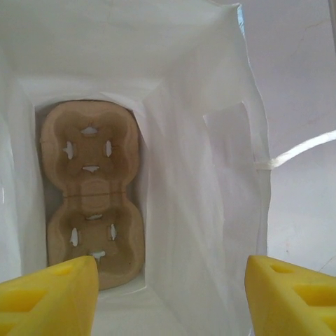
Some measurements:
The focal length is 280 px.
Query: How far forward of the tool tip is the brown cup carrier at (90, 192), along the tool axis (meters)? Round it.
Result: The brown cup carrier at (90, 192) is 0.20 m ahead.
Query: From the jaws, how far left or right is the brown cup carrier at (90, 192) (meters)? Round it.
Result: 0.09 m to the left, more or less.
